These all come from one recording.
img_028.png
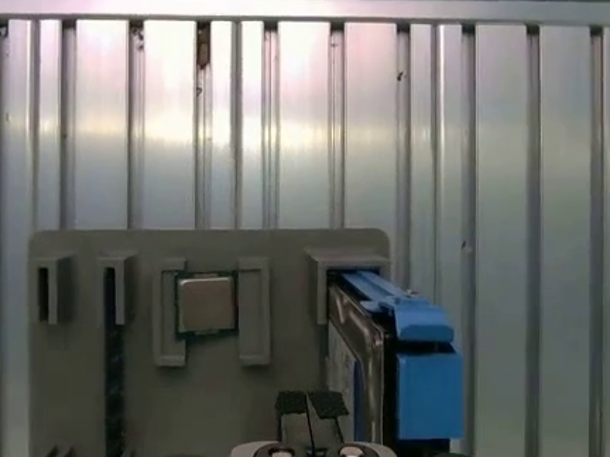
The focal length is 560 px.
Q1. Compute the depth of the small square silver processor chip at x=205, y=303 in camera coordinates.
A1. about 312mm

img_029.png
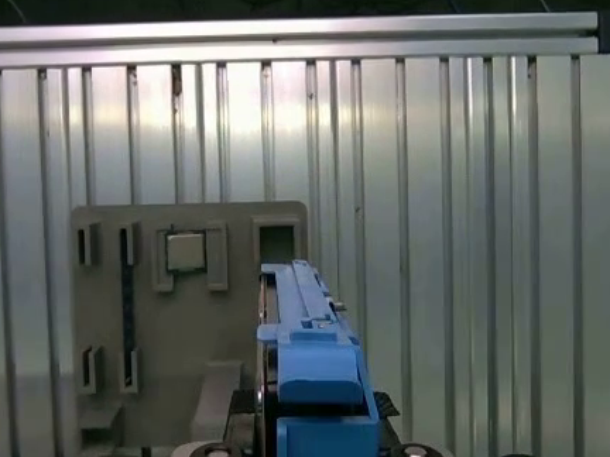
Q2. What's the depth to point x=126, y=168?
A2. about 487mm

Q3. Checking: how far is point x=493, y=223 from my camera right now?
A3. about 517mm

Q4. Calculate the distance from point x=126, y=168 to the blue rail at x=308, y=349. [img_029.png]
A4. about 400mm

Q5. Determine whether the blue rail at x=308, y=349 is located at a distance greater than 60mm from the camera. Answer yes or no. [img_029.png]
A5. yes

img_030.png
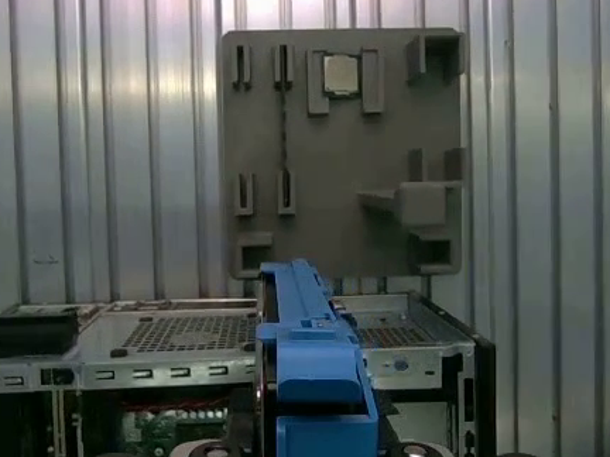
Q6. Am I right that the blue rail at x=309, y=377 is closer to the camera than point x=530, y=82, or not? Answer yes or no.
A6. yes

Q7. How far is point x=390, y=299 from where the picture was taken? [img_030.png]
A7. about 500mm

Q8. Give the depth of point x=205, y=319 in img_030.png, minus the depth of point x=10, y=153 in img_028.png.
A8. 104mm

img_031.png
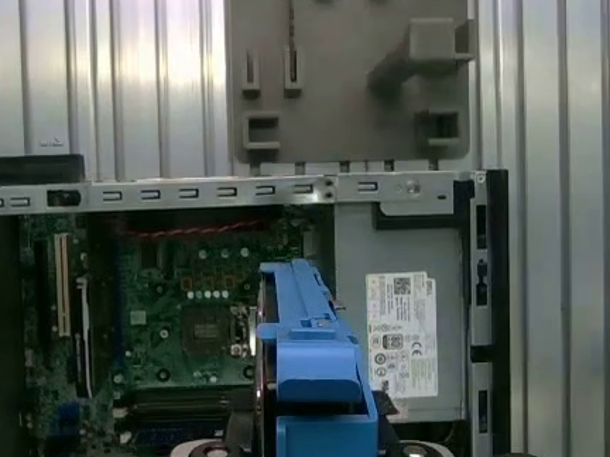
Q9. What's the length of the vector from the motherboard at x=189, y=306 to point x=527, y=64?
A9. about 367mm

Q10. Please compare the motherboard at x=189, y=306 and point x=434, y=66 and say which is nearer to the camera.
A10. point x=434, y=66

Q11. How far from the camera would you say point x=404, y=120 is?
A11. about 491mm

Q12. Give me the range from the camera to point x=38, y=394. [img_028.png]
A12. about 316mm

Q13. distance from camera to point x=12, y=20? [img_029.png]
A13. about 1254mm

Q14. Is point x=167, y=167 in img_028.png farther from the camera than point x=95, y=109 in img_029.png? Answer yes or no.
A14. no

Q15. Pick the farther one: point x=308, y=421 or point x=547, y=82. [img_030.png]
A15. point x=547, y=82

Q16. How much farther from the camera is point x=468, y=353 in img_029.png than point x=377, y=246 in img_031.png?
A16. 178mm

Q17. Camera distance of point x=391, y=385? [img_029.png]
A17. about 520mm

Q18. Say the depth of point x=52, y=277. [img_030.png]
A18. about 486mm

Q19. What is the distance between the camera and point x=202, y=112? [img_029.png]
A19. about 490mm

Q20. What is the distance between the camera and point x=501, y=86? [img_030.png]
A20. about 505mm

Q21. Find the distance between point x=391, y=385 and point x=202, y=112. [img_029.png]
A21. about 300mm

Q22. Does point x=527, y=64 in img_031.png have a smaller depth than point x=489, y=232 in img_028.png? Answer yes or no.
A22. no

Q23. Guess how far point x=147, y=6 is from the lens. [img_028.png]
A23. about 319mm

